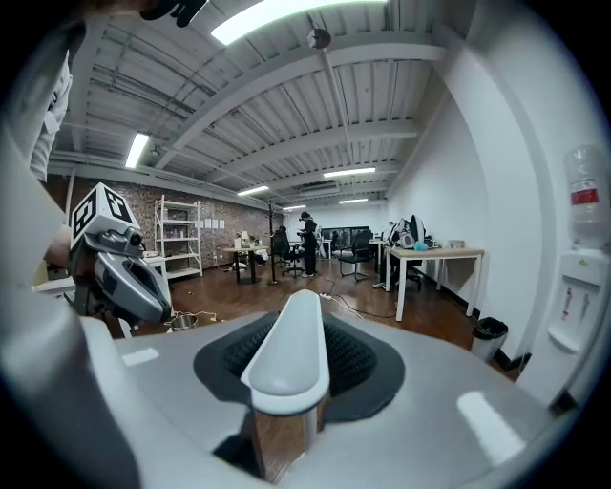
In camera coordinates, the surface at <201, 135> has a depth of 2124 millimetres.
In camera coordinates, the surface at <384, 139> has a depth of 2577 millimetres.
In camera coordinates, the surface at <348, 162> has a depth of 3794 millimetres.
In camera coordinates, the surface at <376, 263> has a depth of 3462 millimetres.
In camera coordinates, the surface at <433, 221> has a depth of 2064 millimetres.
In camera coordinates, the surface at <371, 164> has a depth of 3697 millimetres.
